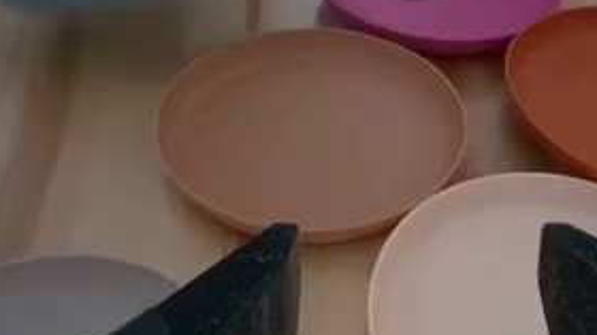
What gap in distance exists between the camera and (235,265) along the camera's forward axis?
0.298 ft

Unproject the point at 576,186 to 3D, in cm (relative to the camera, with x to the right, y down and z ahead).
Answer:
(15.6, 1.1, 37.4)

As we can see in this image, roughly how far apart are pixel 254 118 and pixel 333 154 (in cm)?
6.0

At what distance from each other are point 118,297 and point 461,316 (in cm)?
16.6

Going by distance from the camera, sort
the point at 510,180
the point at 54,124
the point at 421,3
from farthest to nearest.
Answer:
the point at 421,3
the point at 54,124
the point at 510,180

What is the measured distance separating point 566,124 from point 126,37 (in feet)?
1.048

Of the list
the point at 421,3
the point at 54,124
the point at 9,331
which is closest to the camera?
the point at 9,331

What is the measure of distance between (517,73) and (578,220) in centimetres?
12.5

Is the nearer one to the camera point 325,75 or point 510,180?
point 510,180

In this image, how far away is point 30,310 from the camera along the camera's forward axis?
1.115 feet

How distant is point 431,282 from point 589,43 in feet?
0.825

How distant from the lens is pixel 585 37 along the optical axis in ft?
1.610

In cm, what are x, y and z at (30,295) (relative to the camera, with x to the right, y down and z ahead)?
(-12.5, 6.0, 34.3)

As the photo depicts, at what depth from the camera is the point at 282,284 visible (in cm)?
9.0

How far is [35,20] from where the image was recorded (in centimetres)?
54.1

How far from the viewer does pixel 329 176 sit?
407 mm

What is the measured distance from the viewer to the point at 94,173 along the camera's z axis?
0.416 metres

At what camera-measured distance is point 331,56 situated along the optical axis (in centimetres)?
48.6

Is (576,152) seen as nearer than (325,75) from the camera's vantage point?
Yes

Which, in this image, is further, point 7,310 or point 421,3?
point 421,3

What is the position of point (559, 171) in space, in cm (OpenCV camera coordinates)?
(16.0, 0.3, 40.9)

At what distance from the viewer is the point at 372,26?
1.627ft

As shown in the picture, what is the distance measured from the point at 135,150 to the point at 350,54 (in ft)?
0.528
